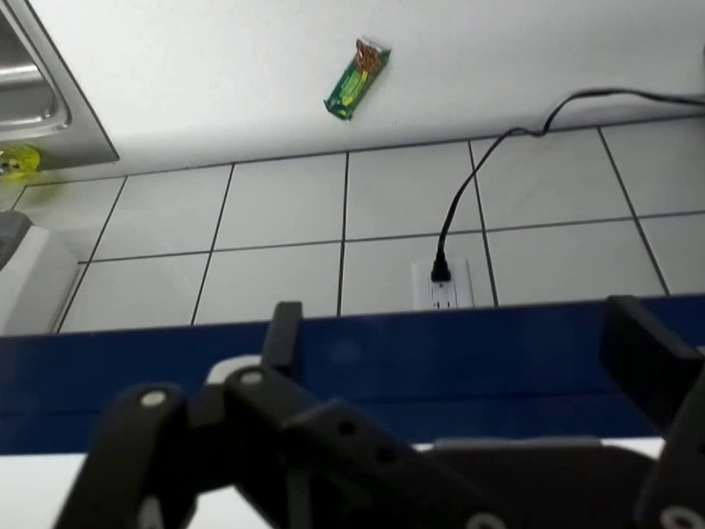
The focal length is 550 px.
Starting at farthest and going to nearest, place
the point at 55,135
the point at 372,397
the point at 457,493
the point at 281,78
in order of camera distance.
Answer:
the point at 55,135, the point at 281,78, the point at 372,397, the point at 457,493

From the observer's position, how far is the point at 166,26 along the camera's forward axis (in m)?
0.779

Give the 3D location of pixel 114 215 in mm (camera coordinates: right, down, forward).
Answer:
(-401, -83, 928)

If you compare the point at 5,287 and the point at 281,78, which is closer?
the point at 5,287

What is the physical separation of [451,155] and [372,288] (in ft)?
0.947

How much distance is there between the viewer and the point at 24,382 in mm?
306

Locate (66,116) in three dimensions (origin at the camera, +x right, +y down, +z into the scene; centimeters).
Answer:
(-46.9, -24.3, 90.2)

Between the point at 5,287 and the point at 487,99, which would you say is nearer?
the point at 5,287

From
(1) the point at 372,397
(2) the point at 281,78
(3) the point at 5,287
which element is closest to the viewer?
(1) the point at 372,397

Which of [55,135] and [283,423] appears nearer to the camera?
[283,423]

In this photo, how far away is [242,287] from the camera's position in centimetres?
78.4

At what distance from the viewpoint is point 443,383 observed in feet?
0.880

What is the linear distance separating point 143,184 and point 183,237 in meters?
0.178

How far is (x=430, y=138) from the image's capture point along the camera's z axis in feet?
2.989

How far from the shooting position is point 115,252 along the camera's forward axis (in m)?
0.869

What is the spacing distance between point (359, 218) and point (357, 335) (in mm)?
558

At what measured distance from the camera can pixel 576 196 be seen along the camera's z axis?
0.803 m

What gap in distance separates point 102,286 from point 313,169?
0.378 m

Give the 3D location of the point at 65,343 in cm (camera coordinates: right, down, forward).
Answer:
(-16.6, 4.6, 31.9)

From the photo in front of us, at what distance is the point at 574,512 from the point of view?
0.080 metres

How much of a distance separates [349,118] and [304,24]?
0.157 meters

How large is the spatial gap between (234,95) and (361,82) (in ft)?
0.669

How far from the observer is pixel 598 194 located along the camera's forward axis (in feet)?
2.629
